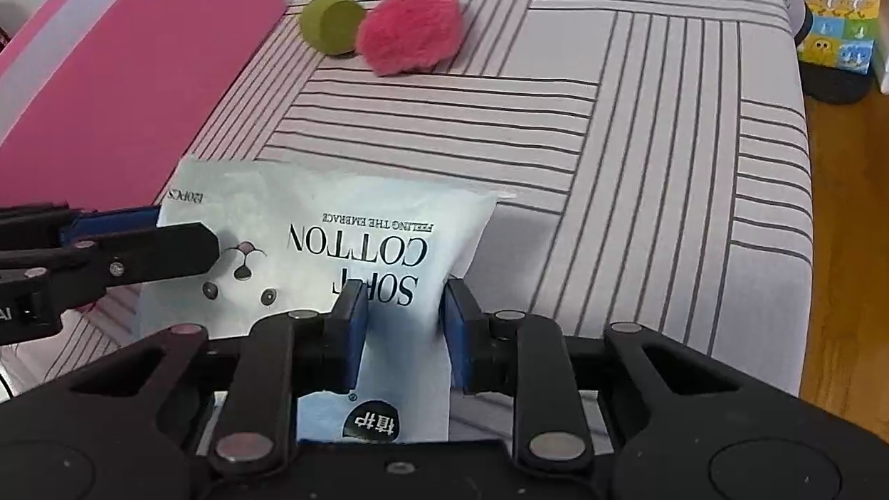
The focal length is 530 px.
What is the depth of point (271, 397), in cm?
6.9
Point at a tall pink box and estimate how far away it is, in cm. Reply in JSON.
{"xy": [87, 113], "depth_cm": 27.0}
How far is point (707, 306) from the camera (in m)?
0.163
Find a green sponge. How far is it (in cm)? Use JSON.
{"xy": [328, 23], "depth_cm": 31.3}
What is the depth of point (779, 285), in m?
0.155
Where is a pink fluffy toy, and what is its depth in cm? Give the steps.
Position in the image: (415, 29)
Opposite edges: (356, 38), (461, 17)
Span in the image = √((461 − 356)² + (38 − 17)²) = 107 px
Real span ≈ 6.0 cm
Depth = focal length × real span ÷ span in the image = 530 × 6.0 ÷ 107 = 29.7 cm
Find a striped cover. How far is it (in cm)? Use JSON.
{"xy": [621, 90], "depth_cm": 23.5}
